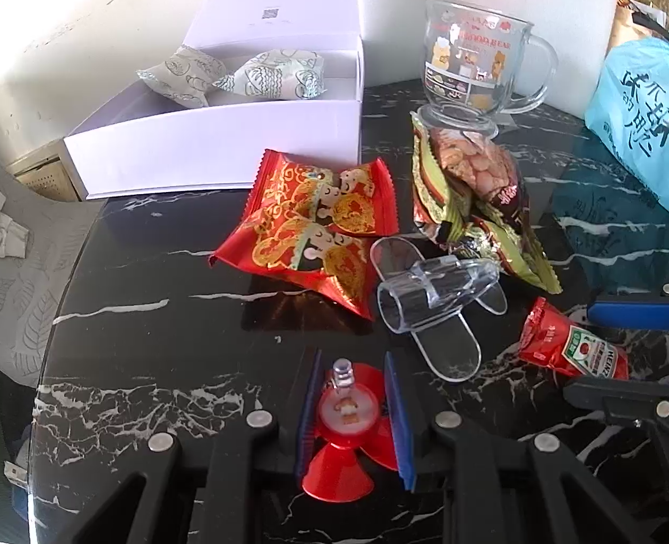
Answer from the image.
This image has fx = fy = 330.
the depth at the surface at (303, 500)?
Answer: Approx. 9.7 cm
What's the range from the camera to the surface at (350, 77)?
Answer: Approx. 33.5 cm
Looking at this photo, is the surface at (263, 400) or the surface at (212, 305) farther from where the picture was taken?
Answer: The surface at (212, 305)
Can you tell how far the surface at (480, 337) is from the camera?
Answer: Approx. 13.6 cm
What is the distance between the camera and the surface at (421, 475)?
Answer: Approx. 6.4 cm
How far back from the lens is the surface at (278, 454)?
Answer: Approx. 7.1 cm
